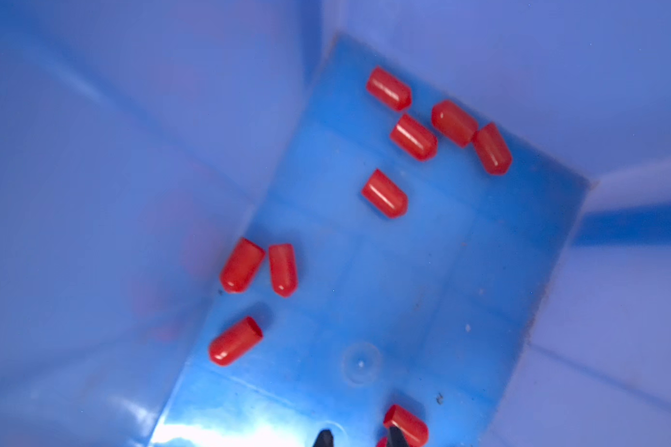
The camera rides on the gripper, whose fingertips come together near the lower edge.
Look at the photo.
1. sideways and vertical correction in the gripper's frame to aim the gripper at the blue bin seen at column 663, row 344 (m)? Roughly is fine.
Aligning the claw with the blue bin seen at column 663, row 344 in the gripper's own frame takes 0.09 m right and 0.03 m up.
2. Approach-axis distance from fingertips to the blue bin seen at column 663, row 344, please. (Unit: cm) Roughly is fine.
Approximately 1 cm.
